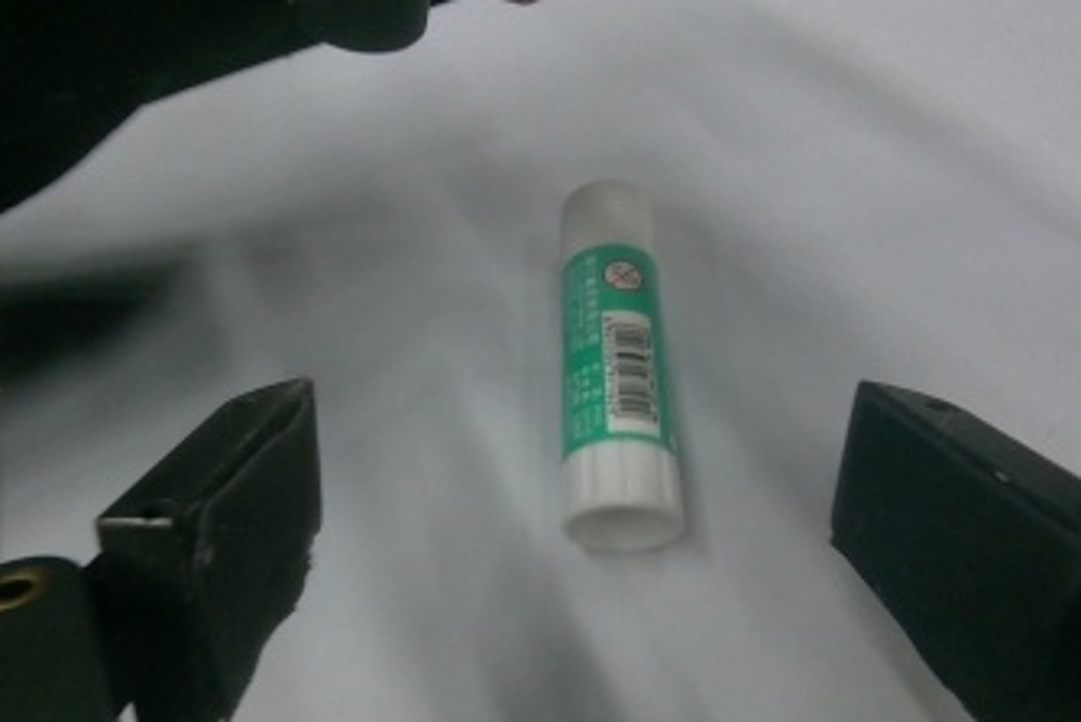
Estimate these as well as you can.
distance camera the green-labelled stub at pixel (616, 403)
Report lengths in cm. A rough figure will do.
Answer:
Depth: 15 cm.
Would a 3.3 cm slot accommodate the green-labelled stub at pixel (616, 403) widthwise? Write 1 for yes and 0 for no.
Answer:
1
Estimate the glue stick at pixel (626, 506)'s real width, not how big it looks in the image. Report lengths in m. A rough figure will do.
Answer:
It's about 0.02 m across.
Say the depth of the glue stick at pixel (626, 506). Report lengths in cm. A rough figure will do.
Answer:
It's 14 cm away.
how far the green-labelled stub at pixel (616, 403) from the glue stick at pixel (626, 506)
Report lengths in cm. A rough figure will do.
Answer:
Somewhere around 2 cm.
